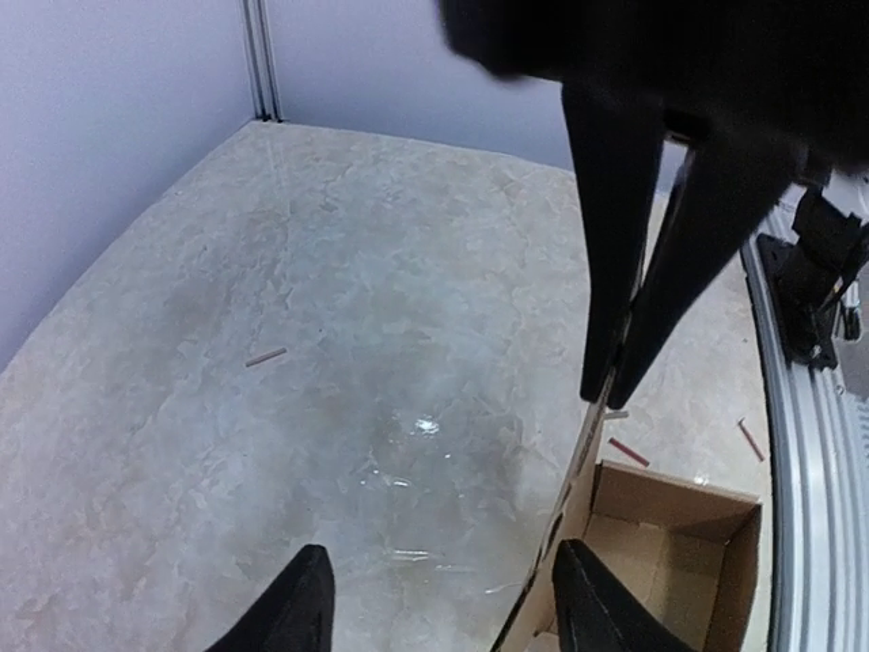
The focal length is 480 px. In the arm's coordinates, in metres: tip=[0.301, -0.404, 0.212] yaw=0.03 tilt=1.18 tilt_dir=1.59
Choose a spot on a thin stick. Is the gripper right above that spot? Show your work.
Thin stick: at (279, 352)
Spot straight below the gripper: (436, 637)
Error right in the image ≈ -0.125 m
Error up in the image ≈ 0.214 m
Image right, in the arm's axes = (cos(yaw), sin(yaw)) = (cos(0.03), sin(0.03)) = (1.000, 0.030)
Image up, in the arm's axes = (-sin(yaw), cos(yaw)) = (-0.030, 1.000)
Move = error right · image right + error up · image up = -0.125 · (1.000, 0.030) + 0.214 · (-0.030, 1.000) = (-0.131, 0.210) m
New position = tip + move = (0.301, -0.404) + (-0.131, 0.210) = (0.170, -0.194) m
Length of the move = √((-0.131)² + 0.210²) = 0.248 m
Lined up (within 0.02 m)? 0.248 ≥ 0.02, so no
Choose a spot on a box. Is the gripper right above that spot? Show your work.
Box: at (676, 539)
Spot straight below the gripper: (436, 637)
Error right in the image ≈ 0.161 m
Error up in the image ≈ 0.047 m
Image right, in the arm's axes = (cos(yaw), sin(yaw)) = (cos(0.03), sin(0.03)) = (1.000, 0.030)
Image up, in the arm's axes = (-sin(yaw), cos(yaw)) = (-0.030, 1.000)
Move = error right · image right + error up · image up = 0.161 · (1.000, 0.030) + 0.047 · (-0.030, 1.000) = (0.160, 0.052) m
New position = tip + move = (0.301, -0.404) + (0.160, 0.052) = (0.461, -0.352) m
Length of the move = √(0.160² + 0.052²) = 0.168 m
Lined up (within 0.02 m)? 0.168 ≥ 0.02, so no
